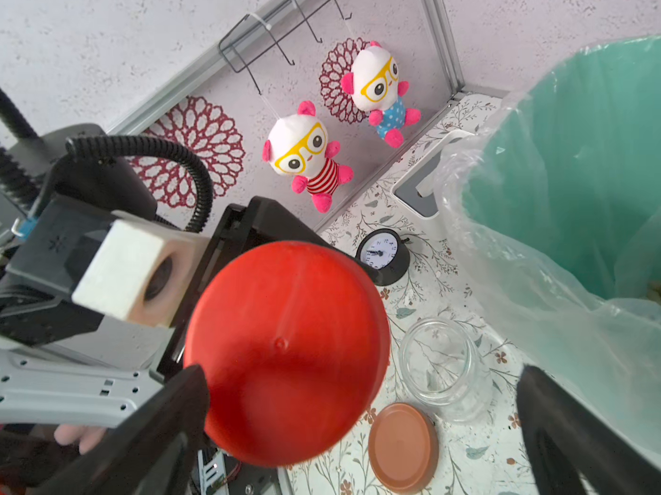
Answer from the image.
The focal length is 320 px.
> Quick one: gripper-relative move to the lid at (402,446), all three components, in m?
0.045 right, 0.314 down and 0.153 forward
> Compared with the jaws, is the mint-green bin at (642,172) on the left or the right?
right
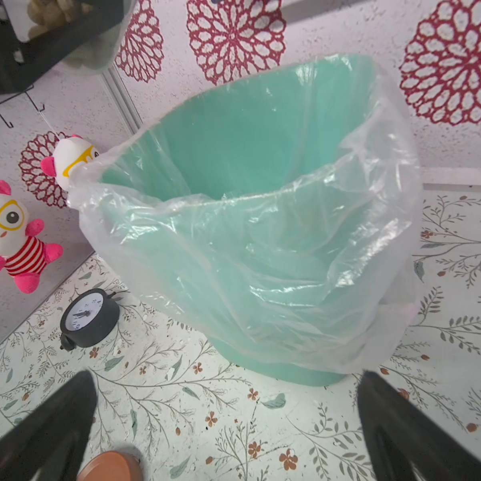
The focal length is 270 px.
> Quick one: gripper-relative move to the brown lid at (114,465), all three components, in m?
0.126 left, 0.257 down and 0.096 forward
> Compared with the jaws, is the black alarm clock at (90,318) on the left or the right?
left
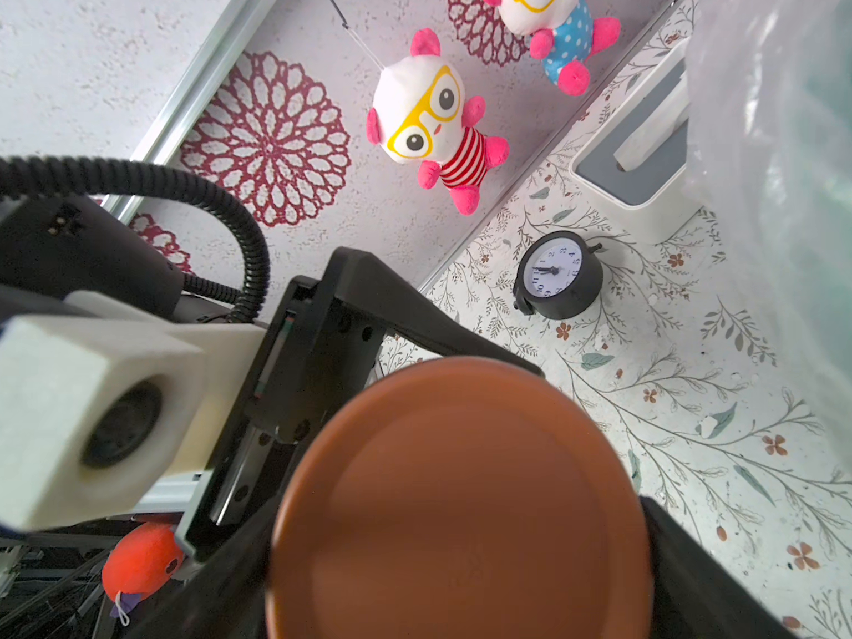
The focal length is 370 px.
> Compared with the jaws, is the clock at (560,269) on the left or the right?
right
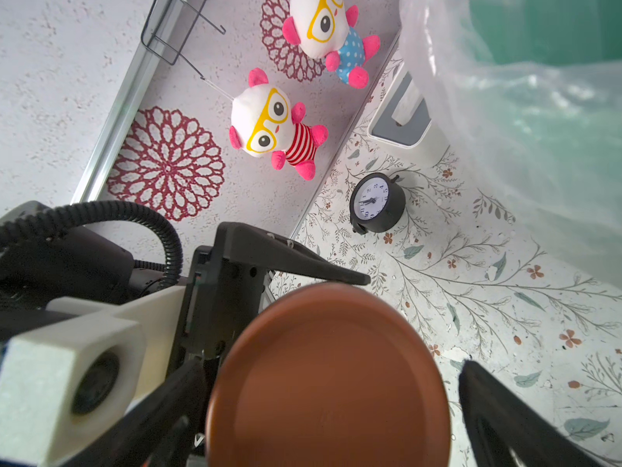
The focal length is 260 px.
> Compared with the jaws, is the black alarm clock at (378,197) on the left or the right?
right
